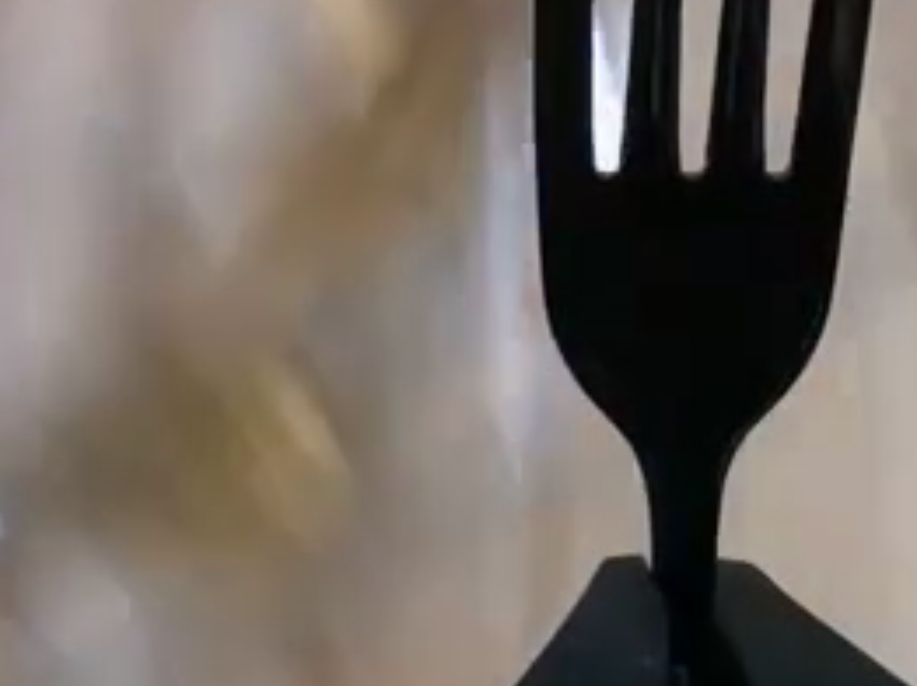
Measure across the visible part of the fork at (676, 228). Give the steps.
Physical size ≈ 2.5 cm
Edges: (539, 224), (837, 234)
Size in the image = √((837 − 539)² + (234 − 224)²) = 298 px
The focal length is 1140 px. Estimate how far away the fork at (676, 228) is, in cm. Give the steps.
Depth = focal length × physical size / size in the image = 1140 × 2.5 / 298 = 9.6 cm
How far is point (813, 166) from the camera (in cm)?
9.4
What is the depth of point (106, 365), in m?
0.28
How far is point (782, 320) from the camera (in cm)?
9.6
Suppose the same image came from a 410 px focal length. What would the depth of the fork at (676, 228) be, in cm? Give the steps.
Depth = focal length × physical size / size in the image = 410 × 2.5 / 298 = 3.4 cm
